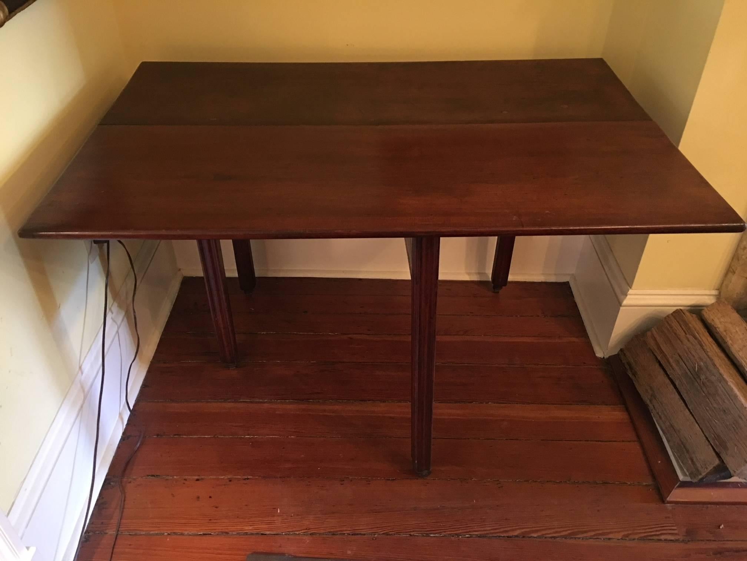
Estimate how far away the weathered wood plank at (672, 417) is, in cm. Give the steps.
Opposite edges: (627, 344), (709, 477)
True size ≈ 42.0 cm
Size in the image = √((709 − 627)² + (477 − 344)²) = 156 px
Focal length ≈ 590 px
Distance from the camera = focal length × true size ÷ size in the image = 590 × 42.0 ÷ 156 = 158.8 cm
